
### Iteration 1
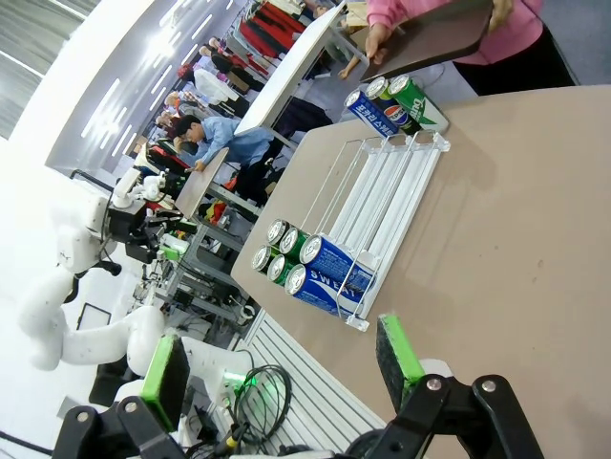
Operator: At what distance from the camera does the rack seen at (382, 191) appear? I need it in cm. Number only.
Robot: 70.2
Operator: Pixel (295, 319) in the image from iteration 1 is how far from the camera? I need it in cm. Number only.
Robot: 75.1

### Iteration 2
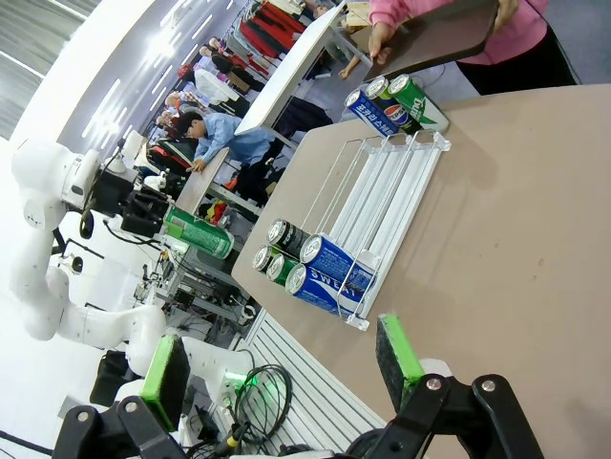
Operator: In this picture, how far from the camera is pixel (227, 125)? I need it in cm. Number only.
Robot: 265.0
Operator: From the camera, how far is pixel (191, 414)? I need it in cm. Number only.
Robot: 113.3
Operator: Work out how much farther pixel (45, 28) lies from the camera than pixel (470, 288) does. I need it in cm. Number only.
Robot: 233.7
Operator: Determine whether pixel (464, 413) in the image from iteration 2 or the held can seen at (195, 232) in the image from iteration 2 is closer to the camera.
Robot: pixel (464, 413) in the image from iteration 2
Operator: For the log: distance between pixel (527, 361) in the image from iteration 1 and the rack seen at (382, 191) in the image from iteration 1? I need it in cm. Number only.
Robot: 45.5

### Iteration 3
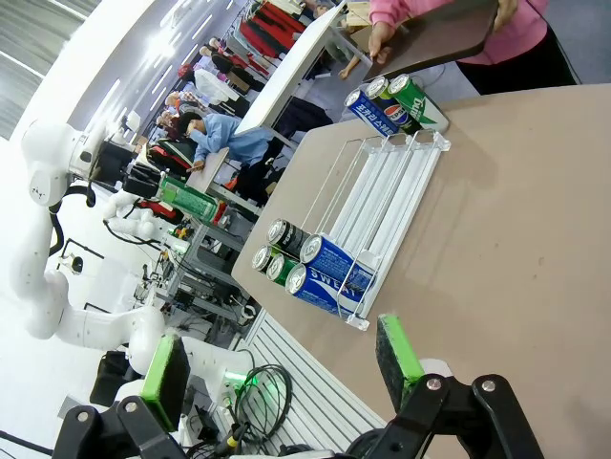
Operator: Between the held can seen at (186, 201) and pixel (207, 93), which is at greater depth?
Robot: pixel (207, 93)
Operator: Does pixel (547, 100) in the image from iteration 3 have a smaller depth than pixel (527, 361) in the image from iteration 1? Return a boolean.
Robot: false

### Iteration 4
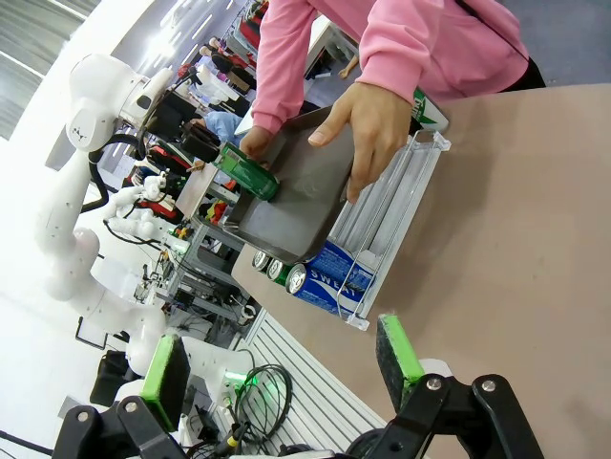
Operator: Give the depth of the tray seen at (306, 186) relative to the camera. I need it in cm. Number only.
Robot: 59.9
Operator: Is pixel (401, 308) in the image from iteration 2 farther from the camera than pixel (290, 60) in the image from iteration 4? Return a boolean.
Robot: false
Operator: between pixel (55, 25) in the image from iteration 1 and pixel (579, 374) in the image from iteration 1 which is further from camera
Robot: pixel (55, 25) in the image from iteration 1
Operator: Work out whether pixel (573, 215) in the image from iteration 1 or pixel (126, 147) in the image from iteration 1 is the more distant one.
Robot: pixel (126, 147) in the image from iteration 1
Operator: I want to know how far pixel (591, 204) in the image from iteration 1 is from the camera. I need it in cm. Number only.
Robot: 33.4
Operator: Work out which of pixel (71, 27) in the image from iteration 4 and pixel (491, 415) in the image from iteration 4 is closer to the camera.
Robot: pixel (491, 415) in the image from iteration 4
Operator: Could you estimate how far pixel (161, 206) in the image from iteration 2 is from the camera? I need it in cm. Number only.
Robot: 59.9
